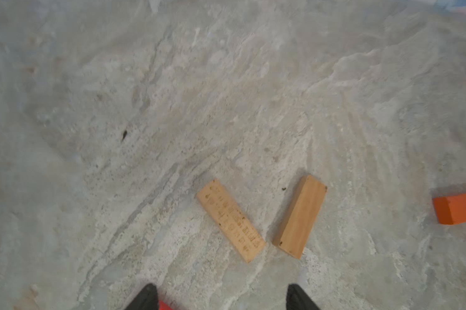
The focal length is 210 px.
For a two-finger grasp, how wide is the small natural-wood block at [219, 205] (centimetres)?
The estimated width of the small natural-wood block at [219, 205] is 2.3 cm.
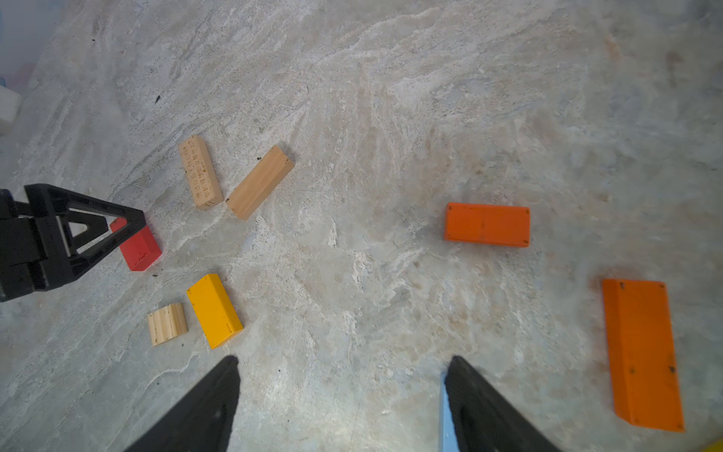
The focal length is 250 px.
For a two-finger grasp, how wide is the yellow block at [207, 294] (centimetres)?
The estimated width of the yellow block at [207, 294] is 3.3 cm.
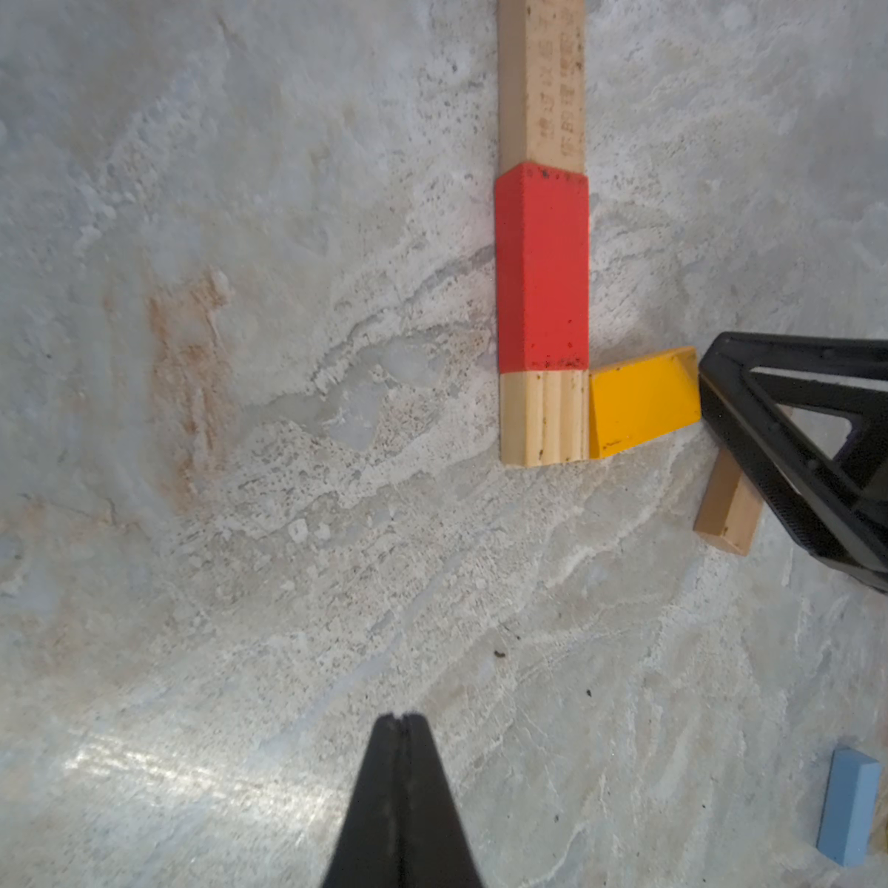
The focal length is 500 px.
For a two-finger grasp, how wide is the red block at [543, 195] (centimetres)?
The estimated width of the red block at [543, 195] is 3.2 cm.
